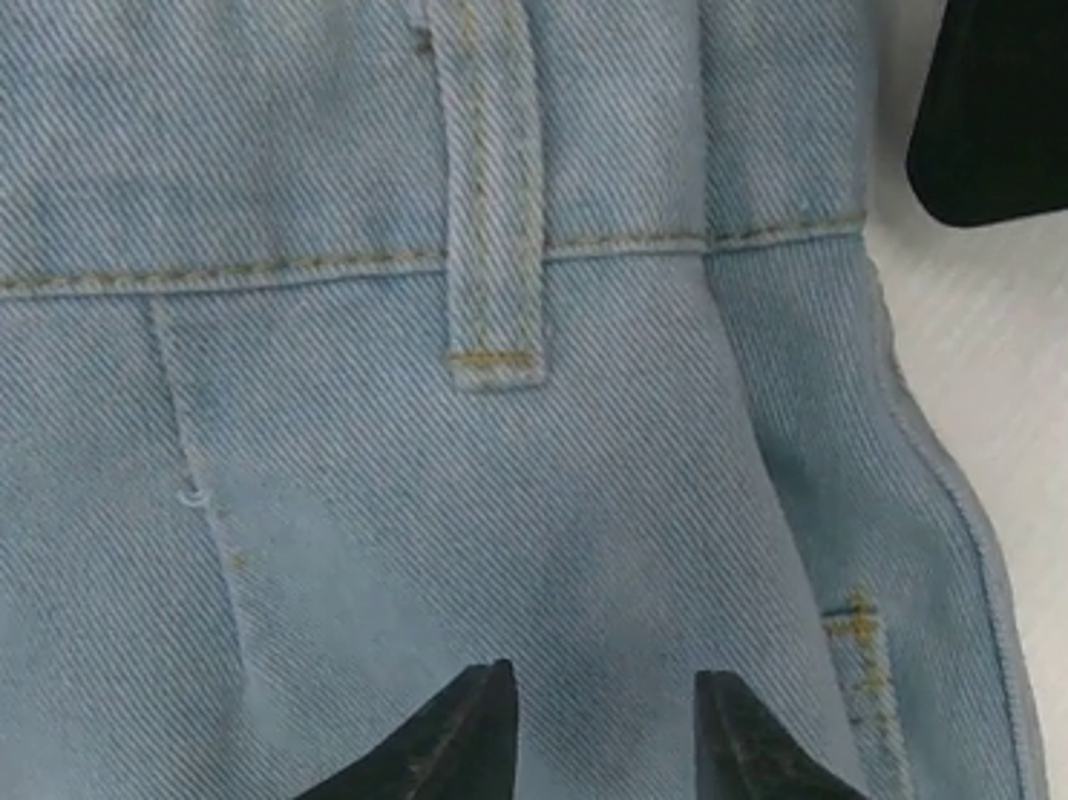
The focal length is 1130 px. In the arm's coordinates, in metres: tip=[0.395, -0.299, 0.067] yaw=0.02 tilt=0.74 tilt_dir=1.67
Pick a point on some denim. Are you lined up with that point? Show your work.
Denim: at (237, 349)
Where the gripper would land, going straight down: (620, 642)
Error right in the image ≈ -0.053 m
Error up in the image ≈ 0.045 m
Image right, in the arm's axes = (cos(yaw), sin(yaw)) = (cos(0.02), sin(0.02)) = (1.000, 0.020)
Image up, in the arm's axes = (-sin(yaw), cos(yaw)) = (-0.020, 1.000)
Move = error right × image right + error up × image up = -0.053 × (1.000, 0.020) + 0.045 × (-0.020, 1.000) = (-0.054, 0.044) m
Goal = tip + move = (0.395, -0.299) + (-0.054, 0.044) = (0.341, -0.255) m
Length of the move = √((-0.054)² + 0.044²) = 0.070 m
Lined up (within 0.02 m)? 0.070 ≥ 0.02, so no
